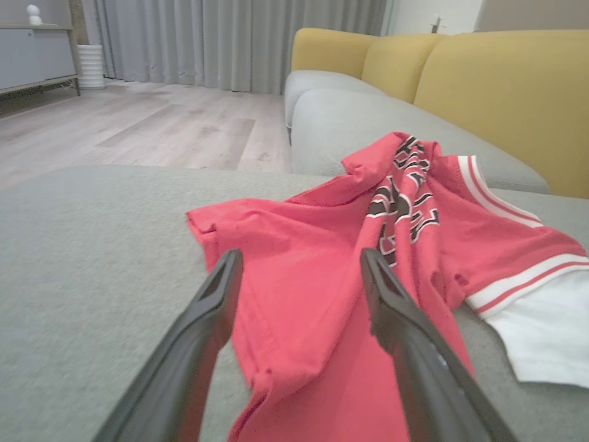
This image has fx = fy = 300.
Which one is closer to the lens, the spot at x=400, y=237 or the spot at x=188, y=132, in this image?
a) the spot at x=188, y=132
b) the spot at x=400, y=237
b) the spot at x=400, y=237
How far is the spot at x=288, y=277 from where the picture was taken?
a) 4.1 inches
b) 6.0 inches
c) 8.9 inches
c) 8.9 inches
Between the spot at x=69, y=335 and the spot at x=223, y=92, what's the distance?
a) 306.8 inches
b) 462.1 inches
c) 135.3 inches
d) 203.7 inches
c) 135.3 inches
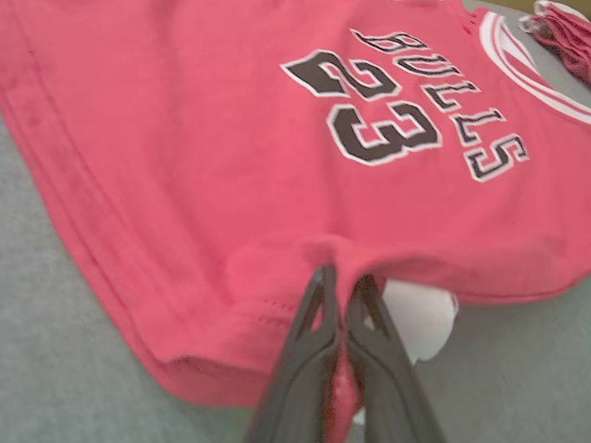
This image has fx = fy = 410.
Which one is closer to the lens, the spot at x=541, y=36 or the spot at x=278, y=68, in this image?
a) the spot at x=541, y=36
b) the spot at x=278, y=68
b) the spot at x=278, y=68
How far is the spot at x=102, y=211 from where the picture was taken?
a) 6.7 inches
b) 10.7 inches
a) 6.7 inches
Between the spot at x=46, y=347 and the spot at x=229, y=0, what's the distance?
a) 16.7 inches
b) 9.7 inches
b) 9.7 inches
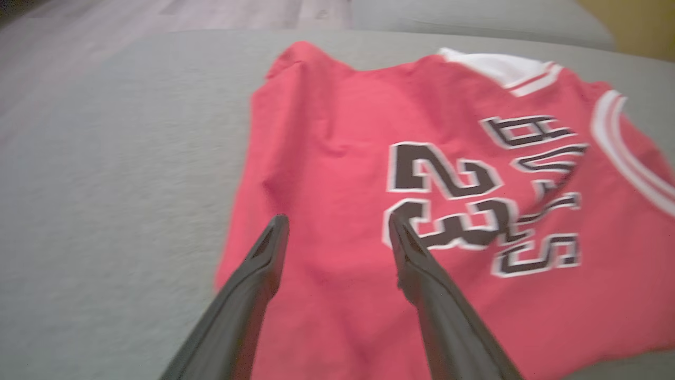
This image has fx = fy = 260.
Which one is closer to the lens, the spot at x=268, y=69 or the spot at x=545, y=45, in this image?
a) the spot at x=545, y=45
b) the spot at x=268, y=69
b) the spot at x=268, y=69
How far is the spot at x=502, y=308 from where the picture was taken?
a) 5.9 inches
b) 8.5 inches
a) 5.9 inches
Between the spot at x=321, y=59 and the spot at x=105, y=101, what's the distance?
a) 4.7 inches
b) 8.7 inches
b) 8.7 inches
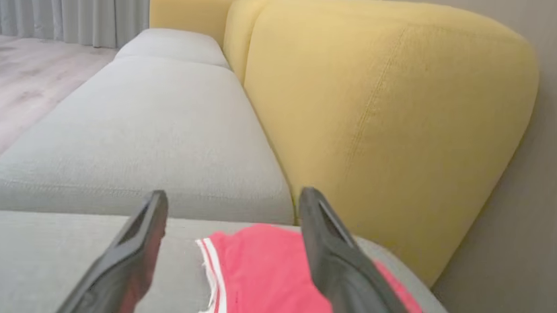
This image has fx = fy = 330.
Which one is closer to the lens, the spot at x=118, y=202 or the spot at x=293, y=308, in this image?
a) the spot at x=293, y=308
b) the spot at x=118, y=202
a) the spot at x=293, y=308
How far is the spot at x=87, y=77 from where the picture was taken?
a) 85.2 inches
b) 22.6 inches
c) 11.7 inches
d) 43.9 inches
a) 85.2 inches
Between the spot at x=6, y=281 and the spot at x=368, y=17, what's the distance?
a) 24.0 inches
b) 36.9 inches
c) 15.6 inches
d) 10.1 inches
a) 24.0 inches
